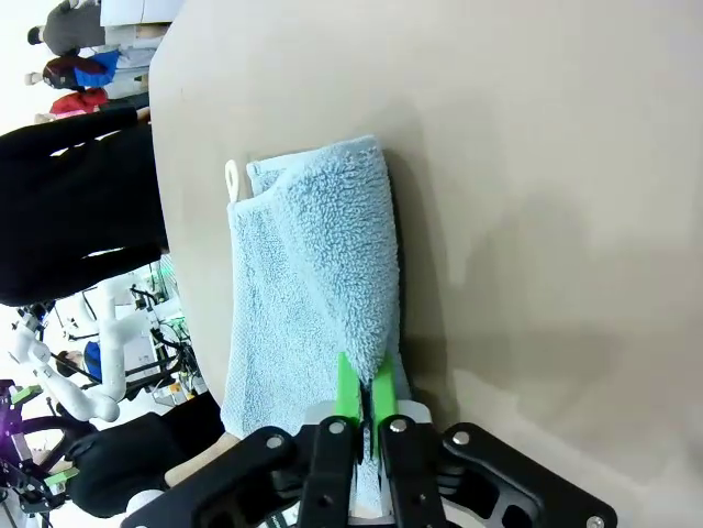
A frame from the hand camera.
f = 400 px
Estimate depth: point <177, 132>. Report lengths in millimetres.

425

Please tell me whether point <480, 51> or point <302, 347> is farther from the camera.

point <302, 347>

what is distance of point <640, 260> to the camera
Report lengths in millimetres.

81

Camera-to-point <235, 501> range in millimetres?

84

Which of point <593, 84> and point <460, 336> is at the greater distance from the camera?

point <460, 336>

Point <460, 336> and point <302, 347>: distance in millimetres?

88

